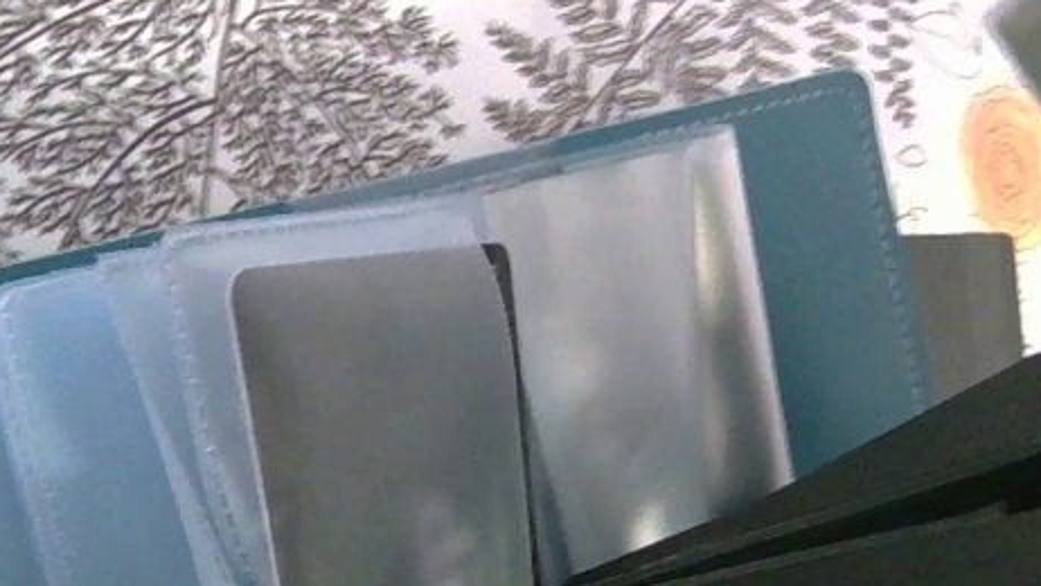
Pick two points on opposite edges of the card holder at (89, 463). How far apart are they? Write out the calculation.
True size ≈ 1.5 cm
Opposite edges: (21, 493), (160, 455)
Size in the image = √((160 - 21)² + (493 - 455)²) = 144 px
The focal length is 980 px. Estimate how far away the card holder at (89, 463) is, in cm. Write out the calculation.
Depth = focal length · true size / size in the image = 980 · 1.5 / 144 = 10.2 cm
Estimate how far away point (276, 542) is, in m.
0.092
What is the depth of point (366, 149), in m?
0.137
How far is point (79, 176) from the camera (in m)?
0.117
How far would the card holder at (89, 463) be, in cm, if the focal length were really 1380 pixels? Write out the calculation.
Depth = focal length · true size / size in the image = 1380 · 1.5 / 144 = 14.4 cm
